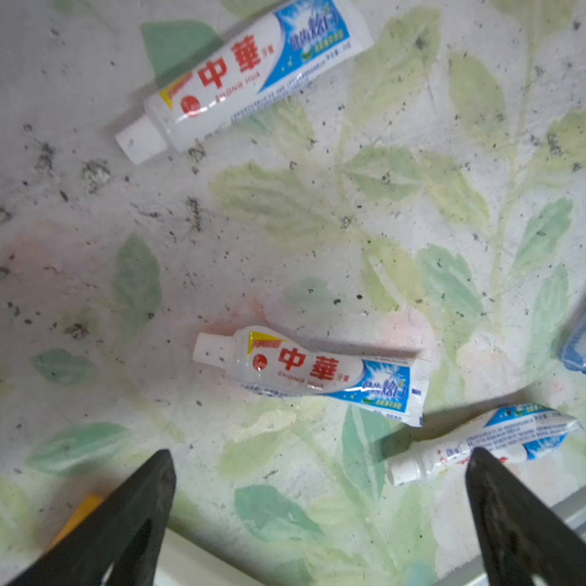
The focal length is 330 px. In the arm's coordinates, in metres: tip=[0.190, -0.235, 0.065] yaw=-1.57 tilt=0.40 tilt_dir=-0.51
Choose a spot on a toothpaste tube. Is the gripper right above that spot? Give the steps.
Toothpaste tube: pixel (307, 35)
Where the gripper would land: (305, 403)
Gap right in the image ≈ 0.003 m
Gap up in the image ≈ 0.134 m
Image right, in the arm's axes = (cos(yaw), sin(yaw)) = (cos(-1.57), sin(-1.57)) = (0.001, -1.000)
Image up, in the arm's axes = (-sin(yaw), cos(yaw)) = (1.000, 0.001)
Move = gap right × image right + gap up × image up = 0.003 × (0.001, -1.000) + 0.134 × (1.000, 0.001) = (0.134, -0.003) m
Goal = tip + move = (0.190, -0.235) + (0.134, -0.003) = (0.324, -0.238) m
Distance to move = √(0.134² + (-0.003)²) = 0.134 m
Lined up (within 0.02 m)? 0.134 ≥ 0.02, so no
